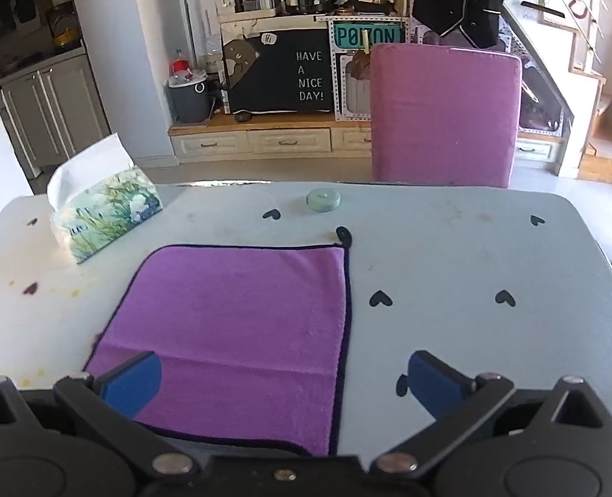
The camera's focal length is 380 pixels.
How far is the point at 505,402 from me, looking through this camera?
around 7.3cm
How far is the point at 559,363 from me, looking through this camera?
around 34.1cm
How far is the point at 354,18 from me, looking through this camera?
around 164.3cm
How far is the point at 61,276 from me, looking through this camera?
around 50.2cm
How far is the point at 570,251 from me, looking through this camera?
around 46.9cm
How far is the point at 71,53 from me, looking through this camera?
around 181.3cm
